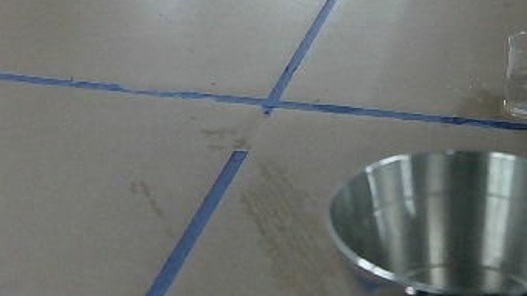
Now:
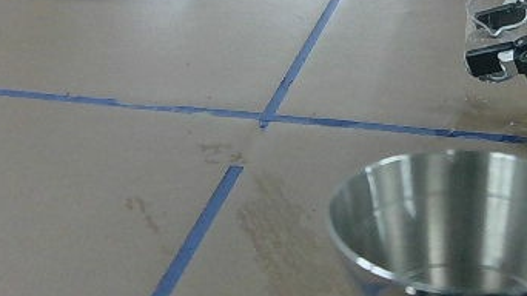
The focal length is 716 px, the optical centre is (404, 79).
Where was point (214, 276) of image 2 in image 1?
[218, 260]
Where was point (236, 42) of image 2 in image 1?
[240, 29]
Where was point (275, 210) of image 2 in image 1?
[279, 195]
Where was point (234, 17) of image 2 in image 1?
[238, 5]
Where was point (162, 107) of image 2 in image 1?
[166, 92]
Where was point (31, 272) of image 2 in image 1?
[35, 254]
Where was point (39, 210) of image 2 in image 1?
[42, 194]
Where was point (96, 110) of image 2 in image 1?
[99, 95]
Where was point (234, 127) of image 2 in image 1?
[238, 113]
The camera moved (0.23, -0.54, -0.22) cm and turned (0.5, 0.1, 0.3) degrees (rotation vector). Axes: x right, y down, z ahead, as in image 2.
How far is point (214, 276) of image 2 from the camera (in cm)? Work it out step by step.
Same point in image 1: (218, 260)
Lens distortion: small
With the camera's turn undone = (218, 260) rotated by (-0.5, -0.1, -0.3) degrees = (217, 268)
Disparity in y = 268 - 276 = -8 px, too small to triangulate
Estimated depth ≈ 42.8 cm
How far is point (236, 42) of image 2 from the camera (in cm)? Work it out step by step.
Same point in image 1: (240, 29)
Lens distortion: small
With the camera's turn undone = (240, 29) rotated by (-0.5, -0.1, -0.3) degrees = (239, 36)
Disparity in y = 36 - 42 = -6 px, too small to triangulate
Estimated depth ≈ 72.1 cm
